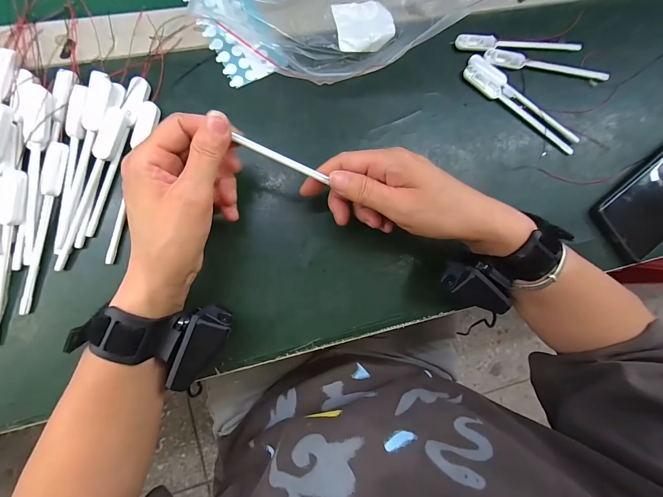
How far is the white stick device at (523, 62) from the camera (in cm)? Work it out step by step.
Edge pixels: (484, 54), (608, 80)
Actual span ≈ 13.6 cm
Span in pixels = √((608 - 484)² + (80 - 54)²) = 127 px
Focal length ≈ 300 px
Distance = focal length · actual span / span in pixels = 300 · 13.6 / 127 = 32.1 cm
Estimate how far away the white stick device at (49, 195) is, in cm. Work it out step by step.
Edge pixels: (60, 142), (20, 314)
Actual span ≈ 14.7 cm
Span in pixels = √((60 - 20)² + (314 - 142)²) = 177 px
Distance = focal length · actual span / span in pixels = 300 · 14.7 / 177 = 24.9 cm
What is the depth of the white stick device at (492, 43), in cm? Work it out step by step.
Edge pixels: (454, 41), (580, 49)
Actual span ≈ 13.5 cm
Span in pixels = √((580 - 454)² + (49 - 41)²) = 126 px
Distance = focal length · actual span / span in pixels = 300 · 13.5 / 126 = 32.1 cm
